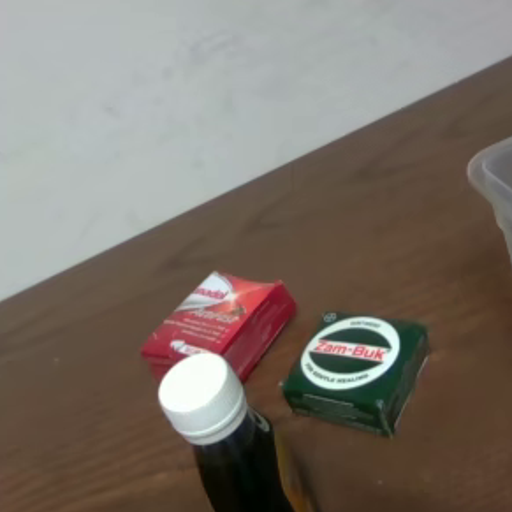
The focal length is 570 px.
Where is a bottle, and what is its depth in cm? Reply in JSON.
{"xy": [261, 500], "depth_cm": 22.3}
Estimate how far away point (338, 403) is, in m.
0.303
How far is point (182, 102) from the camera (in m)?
0.595
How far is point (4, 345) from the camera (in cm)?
56.5
